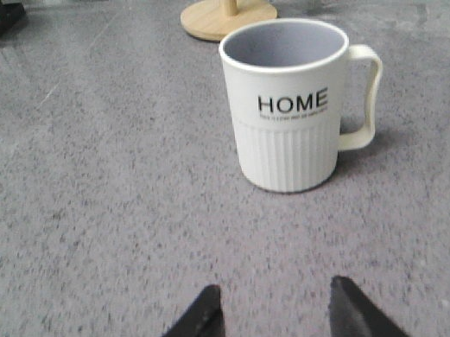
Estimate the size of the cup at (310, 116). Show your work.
Physical size ≈ 11.7 cm
Opposite edges: (293, 18), (322, 182)
Apparent size = √((322 − 293)² + (182 − 18)²) = 167 px
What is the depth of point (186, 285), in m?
0.254
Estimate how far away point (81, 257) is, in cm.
27.5
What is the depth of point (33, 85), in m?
0.462
